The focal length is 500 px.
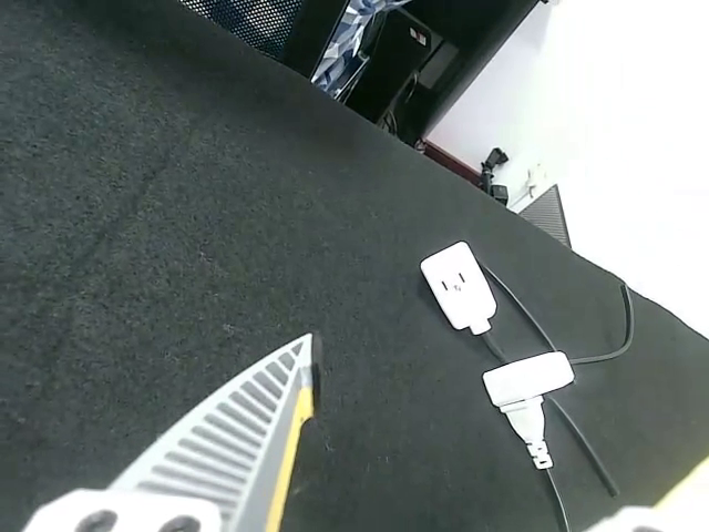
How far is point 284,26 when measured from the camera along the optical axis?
0.434 meters

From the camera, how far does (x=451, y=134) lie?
61.23 inches

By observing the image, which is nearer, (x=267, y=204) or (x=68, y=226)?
(x=68, y=226)

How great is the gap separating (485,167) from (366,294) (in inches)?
51.61

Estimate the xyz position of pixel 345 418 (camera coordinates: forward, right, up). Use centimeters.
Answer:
(23.8, 0.1, -7.4)

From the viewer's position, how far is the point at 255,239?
27.1cm

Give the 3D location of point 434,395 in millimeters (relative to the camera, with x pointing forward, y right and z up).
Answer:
(274, 50, -73)

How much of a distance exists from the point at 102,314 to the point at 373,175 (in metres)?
0.206

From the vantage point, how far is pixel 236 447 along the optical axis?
3.67 inches

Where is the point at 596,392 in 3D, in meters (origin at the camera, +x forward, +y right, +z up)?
(0.346, 0.174, -0.090)

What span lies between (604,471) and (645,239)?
762 mm

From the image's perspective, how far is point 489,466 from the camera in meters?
0.266

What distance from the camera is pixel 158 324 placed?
8.63 inches

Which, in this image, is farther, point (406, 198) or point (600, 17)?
point (600, 17)

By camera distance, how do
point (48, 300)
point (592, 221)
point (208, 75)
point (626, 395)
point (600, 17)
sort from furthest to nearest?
point (600, 17) → point (592, 221) → point (626, 395) → point (208, 75) → point (48, 300)

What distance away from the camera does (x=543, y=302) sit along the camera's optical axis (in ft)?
1.226

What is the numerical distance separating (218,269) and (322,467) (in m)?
0.105

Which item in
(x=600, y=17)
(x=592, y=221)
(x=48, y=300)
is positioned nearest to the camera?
(x=48, y=300)

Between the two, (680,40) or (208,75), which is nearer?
(208,75)

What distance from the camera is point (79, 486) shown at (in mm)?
174

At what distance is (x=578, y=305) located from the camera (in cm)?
39.7

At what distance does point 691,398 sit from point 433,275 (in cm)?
27.0

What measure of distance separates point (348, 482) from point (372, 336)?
78 millimetres
